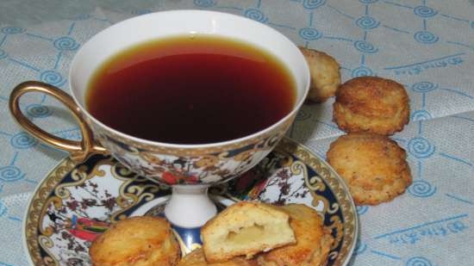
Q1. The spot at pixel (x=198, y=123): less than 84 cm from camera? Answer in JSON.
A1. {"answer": true}

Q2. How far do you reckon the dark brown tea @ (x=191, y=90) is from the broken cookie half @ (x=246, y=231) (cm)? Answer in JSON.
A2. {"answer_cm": 6.3}

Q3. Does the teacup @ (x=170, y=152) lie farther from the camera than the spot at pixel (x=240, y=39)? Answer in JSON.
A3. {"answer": false}

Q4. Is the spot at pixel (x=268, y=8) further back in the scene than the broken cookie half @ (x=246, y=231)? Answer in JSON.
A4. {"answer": true}

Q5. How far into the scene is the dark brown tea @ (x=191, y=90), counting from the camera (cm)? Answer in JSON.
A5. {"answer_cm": 41.6}

